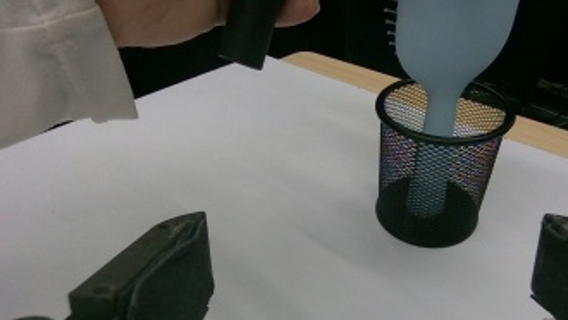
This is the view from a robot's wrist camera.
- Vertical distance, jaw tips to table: 13.4 cm.
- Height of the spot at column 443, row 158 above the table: 8.2 cm.
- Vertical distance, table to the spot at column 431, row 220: 2.6 cm.
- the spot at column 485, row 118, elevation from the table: 8.0 cm.
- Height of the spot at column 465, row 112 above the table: 7.7 cm.
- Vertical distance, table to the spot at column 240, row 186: 0.0 cm.
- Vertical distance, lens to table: 21.4 cm.
